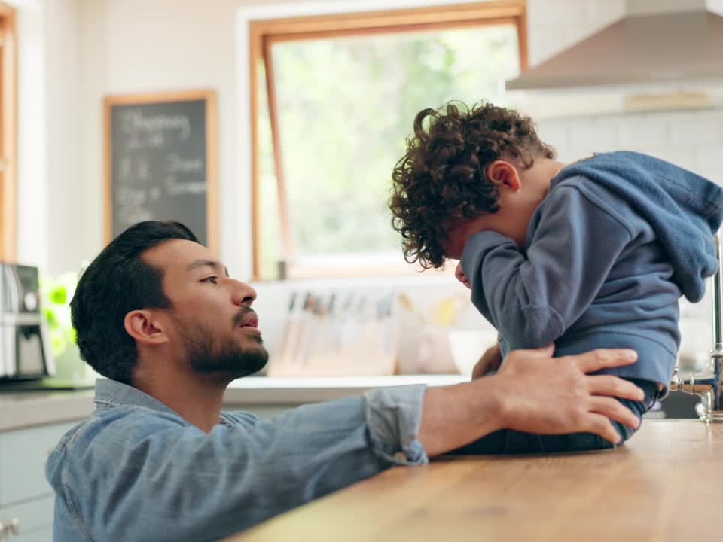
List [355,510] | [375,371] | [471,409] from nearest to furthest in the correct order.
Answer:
[355,510], [471,409], [375,371]

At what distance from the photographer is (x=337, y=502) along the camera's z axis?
0.68 meters

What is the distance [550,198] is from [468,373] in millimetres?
2424

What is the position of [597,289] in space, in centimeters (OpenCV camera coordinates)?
(24, 2, 99)

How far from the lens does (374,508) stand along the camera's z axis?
0.66 metres

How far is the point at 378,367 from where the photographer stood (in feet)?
12.0

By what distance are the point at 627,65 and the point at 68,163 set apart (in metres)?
2.43

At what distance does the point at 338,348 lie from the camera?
3737 millimetres

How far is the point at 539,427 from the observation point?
35.2 inches

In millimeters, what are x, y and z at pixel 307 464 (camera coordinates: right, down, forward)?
(-46, 165, 837)

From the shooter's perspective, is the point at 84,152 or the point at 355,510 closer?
the point at 355,510

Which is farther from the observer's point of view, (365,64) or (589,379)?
(365,64)

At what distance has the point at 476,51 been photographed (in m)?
4.24

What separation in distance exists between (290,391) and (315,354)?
758 mm

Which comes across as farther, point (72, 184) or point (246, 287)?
point (72, 184)

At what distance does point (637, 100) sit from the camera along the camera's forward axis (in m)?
3.44

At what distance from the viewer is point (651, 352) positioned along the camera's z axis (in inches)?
40.0

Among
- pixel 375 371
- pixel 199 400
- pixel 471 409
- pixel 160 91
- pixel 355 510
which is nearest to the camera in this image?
pixel 355 510

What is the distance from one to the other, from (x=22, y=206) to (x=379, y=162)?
1554mm

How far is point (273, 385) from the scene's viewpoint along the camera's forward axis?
3.07 meters

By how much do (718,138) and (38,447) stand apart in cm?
268

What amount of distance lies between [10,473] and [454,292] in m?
2.04

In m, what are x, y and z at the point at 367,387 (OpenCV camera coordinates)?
(0.02, 0.35, 2.91)
